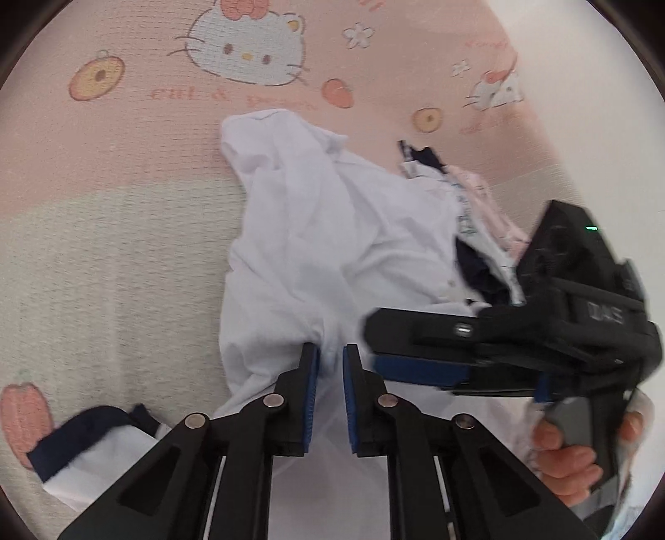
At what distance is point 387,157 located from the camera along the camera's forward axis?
1.147 feet

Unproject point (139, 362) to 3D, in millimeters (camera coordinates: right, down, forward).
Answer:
(-103, 45, 106)

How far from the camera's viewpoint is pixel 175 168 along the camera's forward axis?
0.162m

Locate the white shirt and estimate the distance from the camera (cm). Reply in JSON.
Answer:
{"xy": [316, 249], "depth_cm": 16.9}

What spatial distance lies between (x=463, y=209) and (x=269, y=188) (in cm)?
29.7

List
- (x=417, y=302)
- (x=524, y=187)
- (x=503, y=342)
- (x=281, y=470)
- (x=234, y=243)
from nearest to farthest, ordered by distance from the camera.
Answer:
1. (x=503, y=342)
2. (x=281, y=470)
3. (x=234, y=243)
4. (x=417, y=302)
5. (x=524, y=187)

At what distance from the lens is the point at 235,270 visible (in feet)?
0.491

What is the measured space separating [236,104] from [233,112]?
2.1 cm

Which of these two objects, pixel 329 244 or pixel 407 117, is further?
pixel 407 117

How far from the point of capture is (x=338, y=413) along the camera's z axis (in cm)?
14.6

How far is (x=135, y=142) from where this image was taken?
149 millimetres

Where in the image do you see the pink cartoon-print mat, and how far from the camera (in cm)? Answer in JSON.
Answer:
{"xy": [125, 166], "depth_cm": 13.8}

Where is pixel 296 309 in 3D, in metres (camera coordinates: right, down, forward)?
(-0.018, 0.015, 0.133)

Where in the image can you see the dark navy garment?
[83, 440]

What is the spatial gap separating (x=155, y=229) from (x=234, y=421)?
0.134 metres

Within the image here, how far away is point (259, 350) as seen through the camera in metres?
0.122

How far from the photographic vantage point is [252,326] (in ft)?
0.404

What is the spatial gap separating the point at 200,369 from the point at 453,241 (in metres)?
0.319

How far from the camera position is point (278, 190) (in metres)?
0.180

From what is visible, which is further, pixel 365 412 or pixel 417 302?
pixel 417 302
